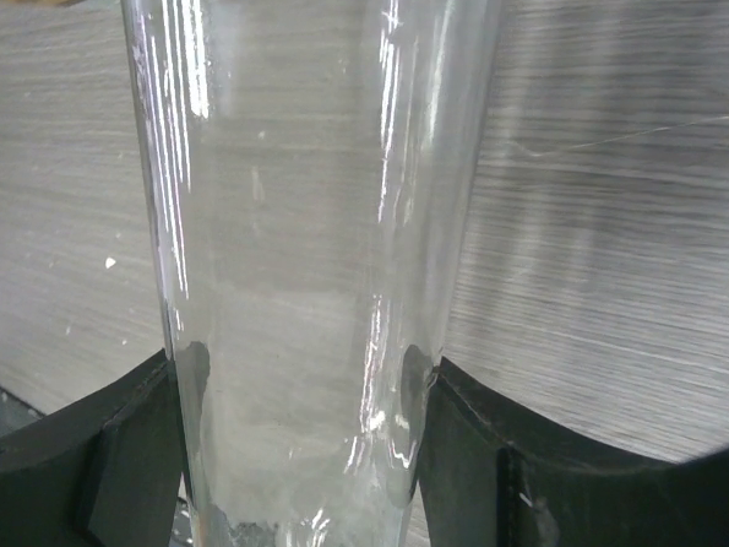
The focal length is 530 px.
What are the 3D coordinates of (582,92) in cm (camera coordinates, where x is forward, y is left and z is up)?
(19.1, -7.4, 6.2)

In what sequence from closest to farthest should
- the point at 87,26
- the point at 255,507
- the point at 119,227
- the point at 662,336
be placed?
1. the point at 255,507
2. the point at 662,336
3. the point at 87,26
4. the point at 119,227

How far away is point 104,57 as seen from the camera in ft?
0.98

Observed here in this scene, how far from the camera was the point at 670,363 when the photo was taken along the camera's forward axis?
203mm

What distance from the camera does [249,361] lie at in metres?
0.09

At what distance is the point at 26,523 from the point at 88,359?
0.41 m

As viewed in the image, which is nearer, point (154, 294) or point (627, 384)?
point (627, 384)

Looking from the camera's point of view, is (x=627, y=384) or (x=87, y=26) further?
(x=87, y=26)

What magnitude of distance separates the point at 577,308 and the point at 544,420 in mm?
133

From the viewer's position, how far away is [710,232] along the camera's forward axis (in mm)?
186

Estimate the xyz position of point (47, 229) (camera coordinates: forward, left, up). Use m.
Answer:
(0.391, 0.248, 0.034)

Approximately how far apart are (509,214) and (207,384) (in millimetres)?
155

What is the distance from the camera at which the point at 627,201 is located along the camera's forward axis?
19.4 centimetres

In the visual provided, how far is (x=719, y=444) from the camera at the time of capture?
20.3 centimetres

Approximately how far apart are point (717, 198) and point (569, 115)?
0.175ft

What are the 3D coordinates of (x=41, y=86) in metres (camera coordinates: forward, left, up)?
(0.340, 0.219, 0.127)

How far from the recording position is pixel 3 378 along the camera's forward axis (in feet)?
1.72

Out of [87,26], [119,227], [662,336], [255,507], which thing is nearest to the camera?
[255,507]

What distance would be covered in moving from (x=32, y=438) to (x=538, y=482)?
0.07 metres

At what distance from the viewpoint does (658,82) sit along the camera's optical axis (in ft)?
0.59

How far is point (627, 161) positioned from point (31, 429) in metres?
0.19

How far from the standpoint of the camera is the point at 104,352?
0.40 m

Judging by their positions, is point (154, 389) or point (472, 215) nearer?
point (154, 389)
